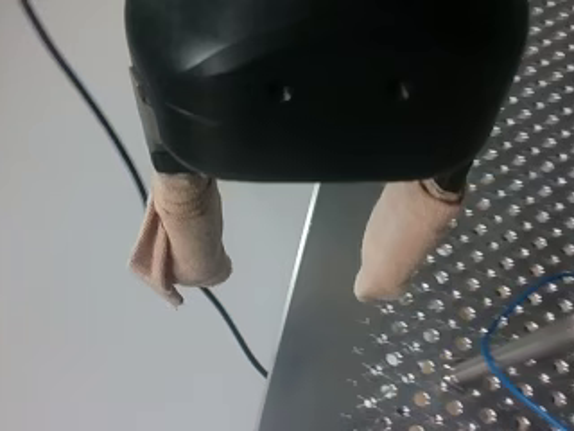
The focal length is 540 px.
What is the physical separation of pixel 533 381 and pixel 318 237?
161 mm

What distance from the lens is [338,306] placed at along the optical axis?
35.7 centimetres

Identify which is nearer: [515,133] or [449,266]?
[449,266]

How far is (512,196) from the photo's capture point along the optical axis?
39.0cm

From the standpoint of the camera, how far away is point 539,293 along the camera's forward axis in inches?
14.28

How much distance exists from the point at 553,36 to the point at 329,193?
228 millimetres

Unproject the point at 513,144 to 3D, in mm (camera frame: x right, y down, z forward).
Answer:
(164, -51, 406)

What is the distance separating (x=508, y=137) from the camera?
40.9cm

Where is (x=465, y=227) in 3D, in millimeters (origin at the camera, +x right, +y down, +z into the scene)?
(122, 8, 380)

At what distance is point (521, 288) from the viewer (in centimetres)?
36.4

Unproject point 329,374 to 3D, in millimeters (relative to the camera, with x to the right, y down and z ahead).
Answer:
(26, 99, 339)

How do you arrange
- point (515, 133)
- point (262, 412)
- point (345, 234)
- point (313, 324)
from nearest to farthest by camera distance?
point (262, 412) < point (313, 324) < point (345, 234) < point (515, 133)

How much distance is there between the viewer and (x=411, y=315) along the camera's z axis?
355 mm

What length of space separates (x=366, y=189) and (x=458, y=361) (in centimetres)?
13.0

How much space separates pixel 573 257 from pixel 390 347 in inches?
5.49

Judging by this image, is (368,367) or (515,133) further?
(515,133)

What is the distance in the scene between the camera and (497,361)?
0.271 metres

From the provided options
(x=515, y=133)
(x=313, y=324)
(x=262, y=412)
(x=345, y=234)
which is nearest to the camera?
(x=262, y=412)

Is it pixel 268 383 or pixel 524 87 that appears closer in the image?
pixel 268 383

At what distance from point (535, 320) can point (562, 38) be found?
23.5cm

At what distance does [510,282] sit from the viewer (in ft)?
1.199

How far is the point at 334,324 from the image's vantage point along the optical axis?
0.352 metres

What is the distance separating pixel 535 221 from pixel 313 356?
18.0 centimetres
